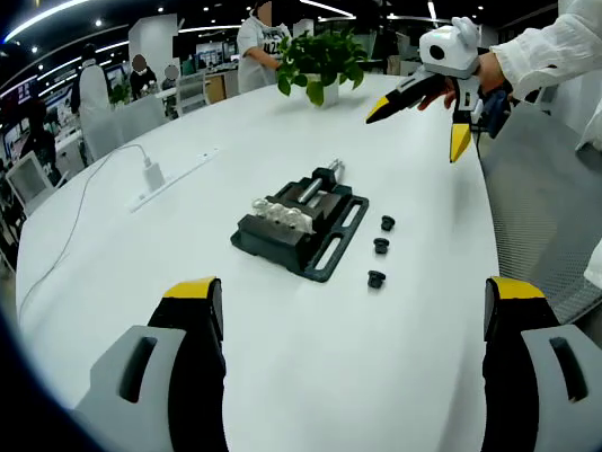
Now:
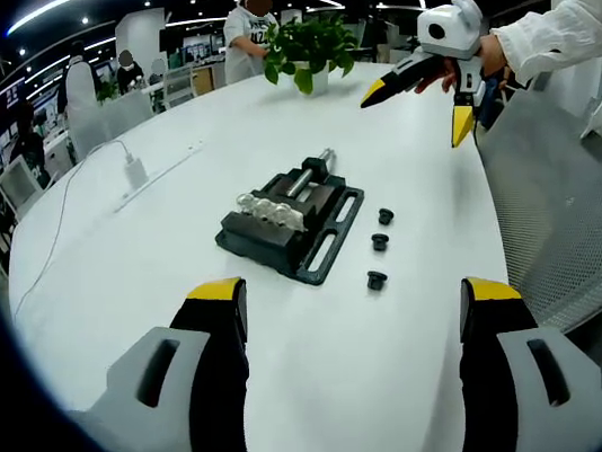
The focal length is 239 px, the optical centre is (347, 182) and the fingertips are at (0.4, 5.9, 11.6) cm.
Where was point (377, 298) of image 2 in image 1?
[376, 296]
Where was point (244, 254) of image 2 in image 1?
[257, 253]
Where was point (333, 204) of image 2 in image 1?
[340, 211]
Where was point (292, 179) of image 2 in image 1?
[303, 187]
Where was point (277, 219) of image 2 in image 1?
[289, 222]
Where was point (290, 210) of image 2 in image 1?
[300, 214]
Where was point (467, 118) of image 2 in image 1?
[464, 136]
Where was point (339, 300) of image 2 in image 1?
[343, 297]
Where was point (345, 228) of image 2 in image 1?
[350, 232]
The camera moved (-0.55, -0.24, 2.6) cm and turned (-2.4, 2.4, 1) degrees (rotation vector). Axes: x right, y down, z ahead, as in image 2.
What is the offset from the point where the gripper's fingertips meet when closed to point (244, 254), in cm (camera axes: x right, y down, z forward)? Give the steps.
Match in image 1: (257, 253)
Lens distortion: too large to triangulate
Depth ≈ 22.7 cm
Right of the camera ≈ -11.0 cm
Down from the camera ≈ 7.6 cm
From the fingertips = (right, down, depth) - fingertips = (-11.0, 7.6, 22.7) - (0.4, 5.9, 11.6) = (-11.4, 1.7, 11.1) cm
Would closing now pinch that exact spot? no
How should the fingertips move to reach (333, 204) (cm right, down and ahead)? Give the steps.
Match in image 1: (340, 211)
Lens distortion: small
With the camera's turn undone = (340, 211) rotated by (2.4, -2.4, -1) degrees = (330, 201)
Disparity in x = 330 - 333 = -3 px, too small to triangulate
Depth ≈ 29.0 cm
Right of the camera = (x - centre x) · depth / focal length = (333 - 347) · 29.0 / 239 = -1.7 cm
Down from the camera = (y - centre y) · depth / focal length = (204 - 182) · 29.0 / 239 = 2.7 cm
From the fingertips = (right, down, depth) - fingertips = (-1.7, 2.7, 29.0) - (0.4, 5.9, 11.6) = (-2.1, -3.2, 17.4) cm
Would closing now pinch that exact spot? no
